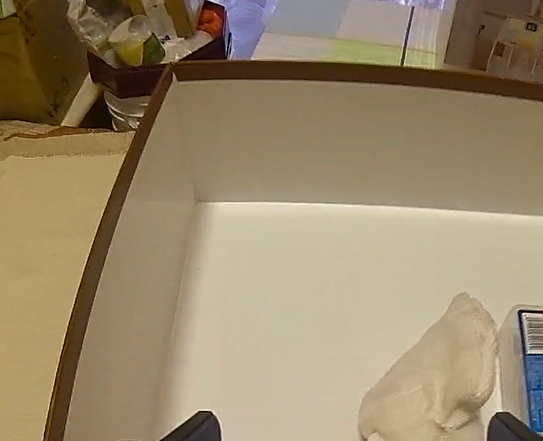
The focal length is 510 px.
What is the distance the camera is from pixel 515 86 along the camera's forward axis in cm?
26.1

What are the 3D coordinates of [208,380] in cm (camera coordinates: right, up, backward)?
(-3.7, -8.7, -27.3)

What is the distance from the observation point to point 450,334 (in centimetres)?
21.8

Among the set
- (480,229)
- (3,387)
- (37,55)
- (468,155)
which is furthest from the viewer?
(37,55)

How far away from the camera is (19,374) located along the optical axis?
0.570 m

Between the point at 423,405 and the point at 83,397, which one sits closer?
the point at 83,397

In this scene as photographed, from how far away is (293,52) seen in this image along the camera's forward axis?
489 mm

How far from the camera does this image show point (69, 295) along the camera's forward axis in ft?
2.123

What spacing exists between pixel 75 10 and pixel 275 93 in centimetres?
74.3

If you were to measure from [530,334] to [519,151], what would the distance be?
118 millimetres

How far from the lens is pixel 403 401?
0.691 feet

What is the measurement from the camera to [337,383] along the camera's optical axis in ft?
0.877

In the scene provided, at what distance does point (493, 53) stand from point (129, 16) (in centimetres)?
73.7

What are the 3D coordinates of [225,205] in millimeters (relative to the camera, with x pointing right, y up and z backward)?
(-32, 11, -354)

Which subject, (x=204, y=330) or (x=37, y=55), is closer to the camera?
(x=204, y=330)

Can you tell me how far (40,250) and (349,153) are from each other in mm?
559

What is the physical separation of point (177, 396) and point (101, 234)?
0.112 m

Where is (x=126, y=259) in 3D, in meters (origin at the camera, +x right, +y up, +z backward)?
(-0.065, -0.016, -0.223)

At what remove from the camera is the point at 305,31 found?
51.6 centimetres

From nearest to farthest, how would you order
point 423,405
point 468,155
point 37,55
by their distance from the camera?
point 423,405 < point 468,155 < point 37,55

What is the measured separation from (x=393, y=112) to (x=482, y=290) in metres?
0.124

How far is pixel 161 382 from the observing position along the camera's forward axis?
0.871 ft

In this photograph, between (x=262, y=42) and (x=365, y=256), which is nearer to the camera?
(x=365, y=256)
